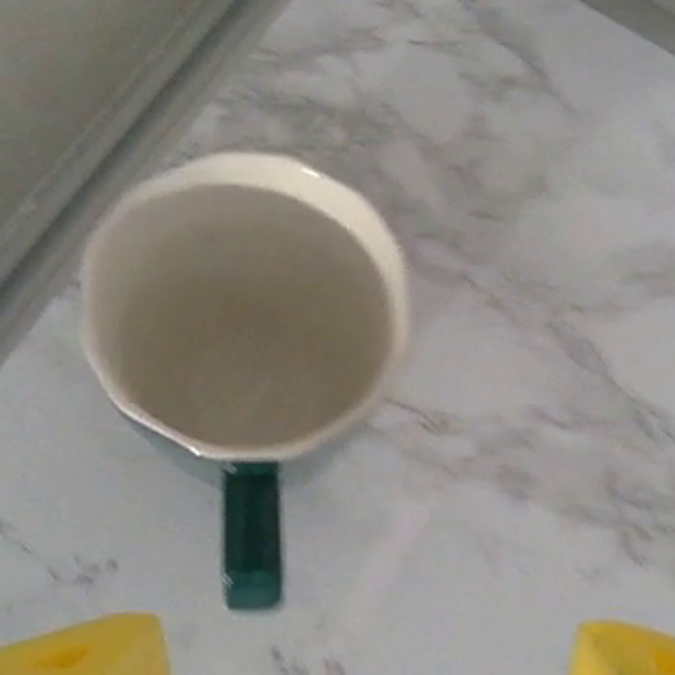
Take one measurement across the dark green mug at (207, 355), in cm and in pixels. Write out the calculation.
Actual size ≈ 7.1 cm
Edges: (83, 295), (350, 426)
Size in the image = sqrt((350 - 83)^2 + (426 - 295)^2) = 297 px
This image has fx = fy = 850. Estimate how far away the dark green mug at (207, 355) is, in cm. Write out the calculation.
Depth = focal length * actual size / size in the image = 850 * 7.1 / 297 = 20.3 cm
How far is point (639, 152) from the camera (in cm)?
38.2
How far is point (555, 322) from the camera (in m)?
0.351
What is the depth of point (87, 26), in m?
0.327
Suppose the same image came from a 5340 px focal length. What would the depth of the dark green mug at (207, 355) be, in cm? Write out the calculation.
Depth = focal length * actual size / size in the image = 5340 * 7.1 / 297 = 127.7 cm
